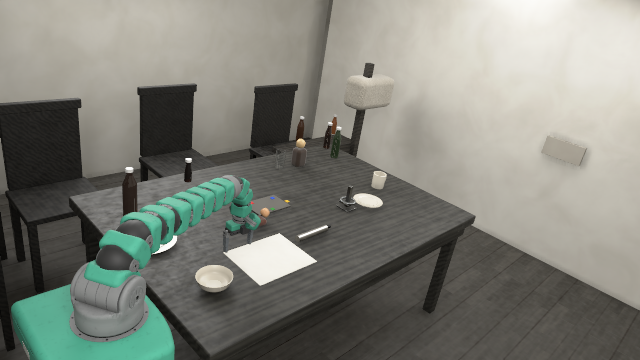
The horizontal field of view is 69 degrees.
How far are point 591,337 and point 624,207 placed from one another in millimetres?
1019

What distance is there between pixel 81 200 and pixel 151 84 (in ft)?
6.938

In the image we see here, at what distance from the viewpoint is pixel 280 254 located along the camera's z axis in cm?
215.1

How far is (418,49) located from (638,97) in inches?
73.61

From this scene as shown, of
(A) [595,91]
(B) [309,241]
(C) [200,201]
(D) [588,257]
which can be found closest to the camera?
(C) [200,201]

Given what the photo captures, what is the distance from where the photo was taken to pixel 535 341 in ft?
9.951

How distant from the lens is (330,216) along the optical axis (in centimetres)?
256.3

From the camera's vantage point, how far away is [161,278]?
1.877 m

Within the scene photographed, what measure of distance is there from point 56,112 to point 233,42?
218.1 cm

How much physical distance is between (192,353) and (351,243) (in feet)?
3.512

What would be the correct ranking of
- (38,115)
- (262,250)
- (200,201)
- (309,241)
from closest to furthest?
1. (200,201)
2. (262,250)
3. (309,241)
4. (38,115)

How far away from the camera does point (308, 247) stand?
2248 millimetres

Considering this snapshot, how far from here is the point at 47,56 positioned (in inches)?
137.85

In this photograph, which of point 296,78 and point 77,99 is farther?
point 296,78

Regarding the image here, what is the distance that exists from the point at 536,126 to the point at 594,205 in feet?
2.492

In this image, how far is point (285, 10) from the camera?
4.901 metres

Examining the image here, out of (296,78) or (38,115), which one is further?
(296,78)

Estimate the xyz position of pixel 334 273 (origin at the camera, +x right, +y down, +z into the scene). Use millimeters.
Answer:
(65, 422, 2087)

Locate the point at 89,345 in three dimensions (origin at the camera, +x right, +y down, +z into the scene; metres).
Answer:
(-0.547, 0.393, 1.099)

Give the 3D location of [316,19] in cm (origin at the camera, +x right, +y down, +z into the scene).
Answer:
(-4.0, -182.5, 525.9)

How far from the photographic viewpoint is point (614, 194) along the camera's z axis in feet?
11.482

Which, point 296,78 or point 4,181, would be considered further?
point 296,78

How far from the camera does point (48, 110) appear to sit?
2750 millimetres
